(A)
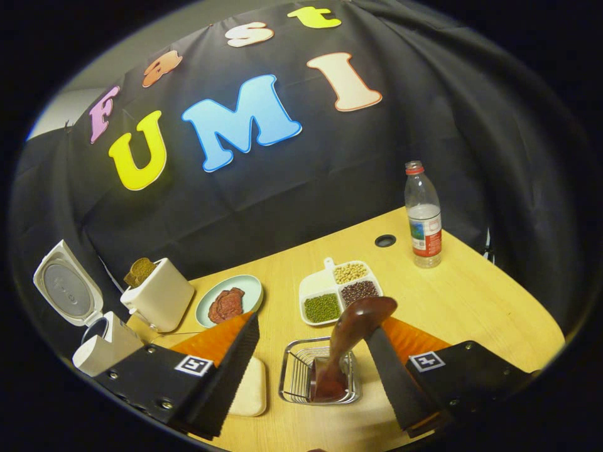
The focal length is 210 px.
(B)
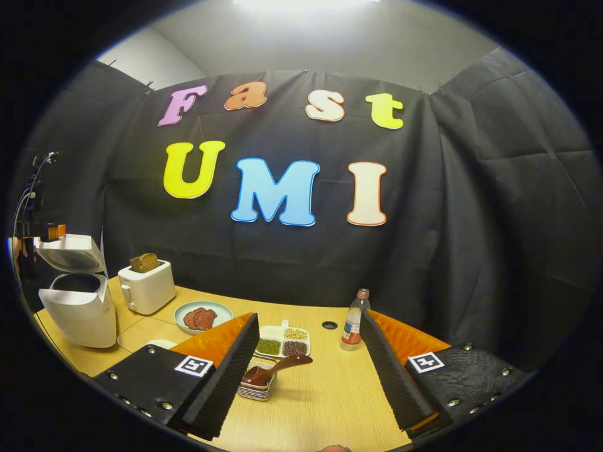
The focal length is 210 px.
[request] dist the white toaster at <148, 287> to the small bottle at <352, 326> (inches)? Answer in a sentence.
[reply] It comes to 24.6 inches.
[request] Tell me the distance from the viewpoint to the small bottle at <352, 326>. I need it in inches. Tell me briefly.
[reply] Around 16.8 inches.
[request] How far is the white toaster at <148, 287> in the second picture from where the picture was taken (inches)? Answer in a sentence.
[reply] It's about 18.9 inches away.
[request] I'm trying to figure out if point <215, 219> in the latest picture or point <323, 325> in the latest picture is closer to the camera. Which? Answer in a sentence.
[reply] Point <323, 325> in the latest picture is in front.
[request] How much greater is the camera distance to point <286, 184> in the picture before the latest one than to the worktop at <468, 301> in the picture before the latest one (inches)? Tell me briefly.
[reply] Something like 15.5 inches.
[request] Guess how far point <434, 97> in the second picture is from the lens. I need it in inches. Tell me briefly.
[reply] 27.5 inches.
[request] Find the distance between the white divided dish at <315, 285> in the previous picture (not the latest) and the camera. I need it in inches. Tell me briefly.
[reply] 15.8 inches, roughly.
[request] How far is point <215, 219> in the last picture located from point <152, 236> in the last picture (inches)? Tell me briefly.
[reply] About 15.0 inches apart.
